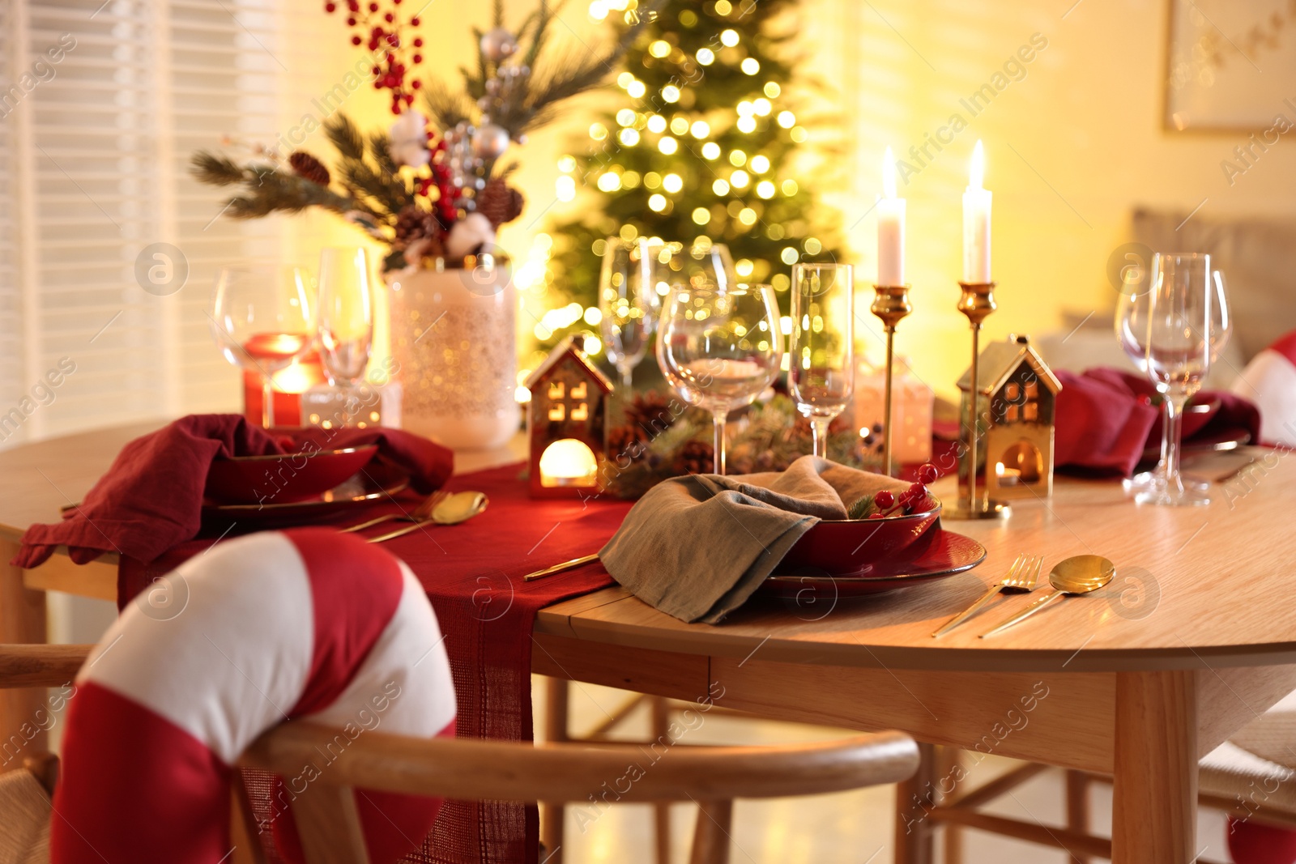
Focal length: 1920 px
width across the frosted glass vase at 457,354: 0.14 m.
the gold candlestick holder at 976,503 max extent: 0.22 m.
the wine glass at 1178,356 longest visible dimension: 0.24 m.
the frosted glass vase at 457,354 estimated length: 0.20 m.
